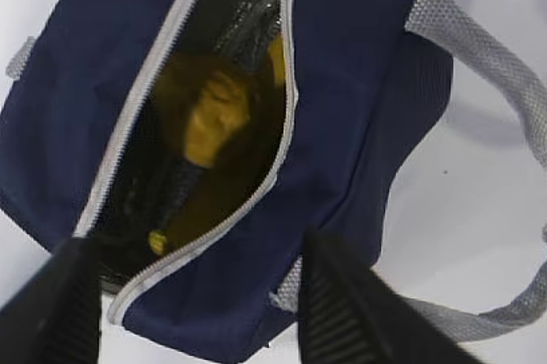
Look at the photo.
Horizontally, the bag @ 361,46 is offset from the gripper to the right.
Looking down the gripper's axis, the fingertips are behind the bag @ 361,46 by 0.13 metres.
